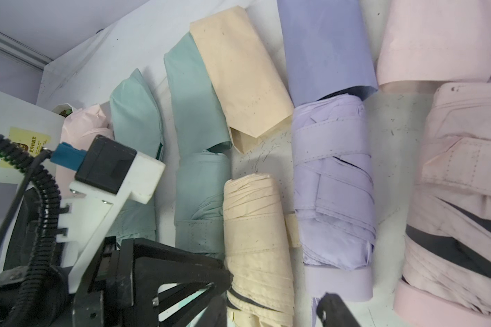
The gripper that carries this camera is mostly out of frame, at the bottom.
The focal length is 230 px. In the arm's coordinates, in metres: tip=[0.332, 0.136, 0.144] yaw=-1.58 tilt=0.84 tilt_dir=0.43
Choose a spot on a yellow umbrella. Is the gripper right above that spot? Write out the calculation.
Yellow umbrella: at (258, 245)
Spot straight below the gripper: (331, 280)
Offset right in the image ≈ -0.058 m
Offset up in the image ≈ 0.025 m
Image right, in the arm's axes = (cos(yaw), sin(yaw)) = (cos(-1.58), sin(-1.58)) = (-0.009, -1.000)
Image up, in the arm's axes = (-sin(yaw), cos(yaw)) = (1.000, -0.009)
Move = offset right · image right + offset up · image up = -0.058 · (-0.009, -1.000) + 0.025 · (1.000, -0.009) = (0.026, 0.058) m
New position = tip + move = (0.332, 0.136) + (0.026, 0.058) = (0.358, 0.194) m
Length of the move = √(0.026² + 0.058²) = 0.064 m
Lined up (within 0.02 m)? 0.064 ≥ 0.02, so no
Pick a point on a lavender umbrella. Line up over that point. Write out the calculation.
Lavender umbrella: at (333, 188)
Spot straight below the gripper: (331, 280)
Offset right in the image ≈ 0.009 m
Offset up in the image ≈ 0.067 m
Image right, in the arm's axes = (cos(yaw), sin(yaw)) = (cos(-1.58), sin(-1.58)) = (-0.009, -1.000)
Image up, in the arm's axes = (-sin(yaw), cos(yaw)) = (1.000, -0.009)
Move = offset right · image right + offset up · image up = 0.009 · (-0.009, -1.000) + 0.067 · (1.000, -0.009) = (0.067, -0.010) m
New position = tip + move = (0.332, 0.136) + (0.067, -0.010) = (0.399, 0.126) m
Length of the move = √(0.067² + (-0.010)²) = 0.068 m
Lined up before moving (within 0.02 m)? 0.068 ≥ 0.02, so no
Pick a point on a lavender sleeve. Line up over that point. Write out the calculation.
Lavender sleeve: at (322, 40)
Spot straight below the gripper: (331, 280)
Offset right in the image ≈ 0.007 m (as if seen from straight overhead; perspective puts the point's pixel left of the landing spot)
Offset up in the image ≈ 0.202 m
Image right, in the arm's axes = (cos(yaw), sin(yaw)) = (cos(-1.58), sin(-1.58)) = (-0.009, -1.000)
Image up, in the arm's axes = (-sin(yaw), cos(yaw)) = (1.000, -0.009)
Move = offset right · image right + offset up · image up = 0.007 · (-0.009, -1.000) + 0.202 · (1.000, -0.009) = (0.202, -0.009) m
New position = tip + move = (0.332, 0.136) + (0.202, -0.009) = (0.534, 0.127) m
Length of the move = √(0.202² + (-0.009)²) = 0.202 m
Lined up before moving (within 0.02 m)? 0.202 ≥ 0.02, so no
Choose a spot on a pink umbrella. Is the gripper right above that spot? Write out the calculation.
Pink umbrella: at (473, 205)
Spot straight below the gripper: (331, 280)
Offset right in the image ≈ 0.096 m
Offset up in the image ≈ 0.048 m
Image right, in the arm's axes = (cos(yaw), sin(yaw)) = (cos(-1.58), sin(-1.58)) = (-0.009, -1.000)
Image up, in the arm's axes = (-sin(yaw), cos(yaw)) = (1.000, -0.009)
Move = offset right · image right + offset up · image up = 0.096 · (-0.009, -1.000) + 0.048 · (1.000, -0.009) = (0.047, -0.096) m
New position = tip + move = (0.332, 0.136) + (0.047, -0.096) = (0.379, 0.040) m
Length of the move = √(0.047² + (-0.096)²) = 0.107 m
Lined up (within 0.02 m)? 0.107 ≥ 0.02, so no
